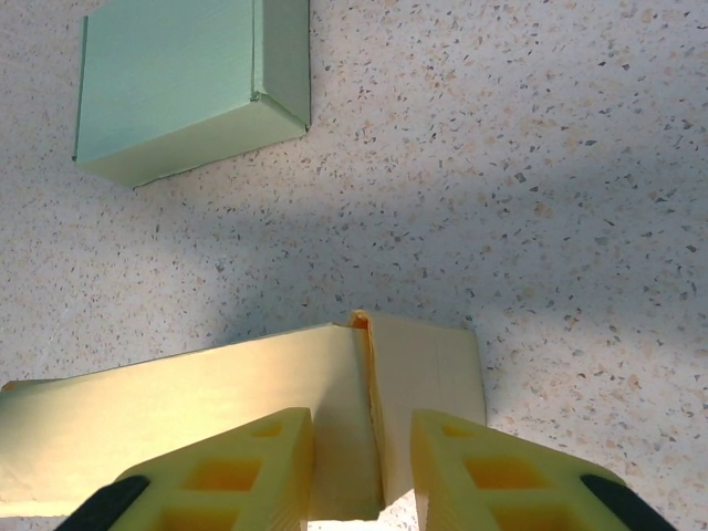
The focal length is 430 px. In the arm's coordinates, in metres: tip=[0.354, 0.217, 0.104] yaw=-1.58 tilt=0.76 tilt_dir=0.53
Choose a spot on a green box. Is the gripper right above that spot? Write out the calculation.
Green box: pixel (193, 83)
Going straight down, the gripper lands at: (362, 430)
Offset right in the picture ≈ -0.120 m
Offset up in the picture ≈ 0.150 m
Picture right, in the arm's axes = (cos(yaw), sin(yaw)) = (cos(-1.58), sin(-1.58)) = (-0.009, -1.000)
Picture up, in the arm's axes = (-sin(yaw), cos(yaw)) = (1.000, -0.009)
Move = offset right × picture right + offset up × picture up = -0.120 × (-0.009, -1.000) + 0.150 × (1.000, -0.009) = (0.151, 0.119) m
Target = tip + move = (0.354, 0.217) + (0.151, 0.119) = (0.505, 0.336) m
Length of the move = √(0.151² + 0.119²) = 0.192 m
Lined up (within 0.02 m)? 0.192 ≥ 0.02, so no
